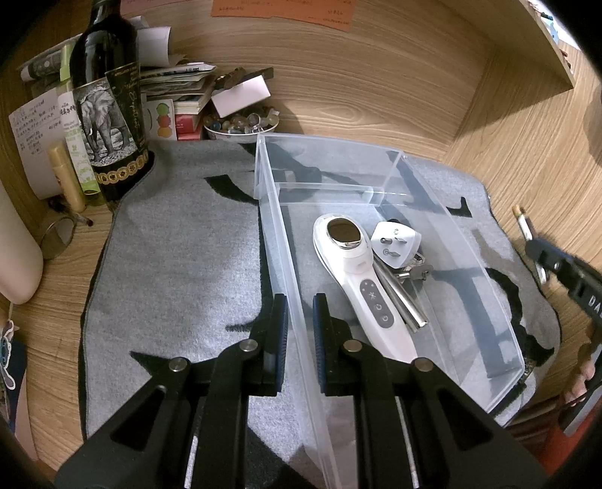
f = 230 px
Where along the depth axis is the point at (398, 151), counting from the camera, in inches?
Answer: 9
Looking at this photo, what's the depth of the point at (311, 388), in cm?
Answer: 9
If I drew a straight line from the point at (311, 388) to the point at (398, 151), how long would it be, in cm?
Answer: 24
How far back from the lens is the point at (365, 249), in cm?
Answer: 18
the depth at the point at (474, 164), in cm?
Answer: 37
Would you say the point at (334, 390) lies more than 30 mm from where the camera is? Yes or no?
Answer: Yes
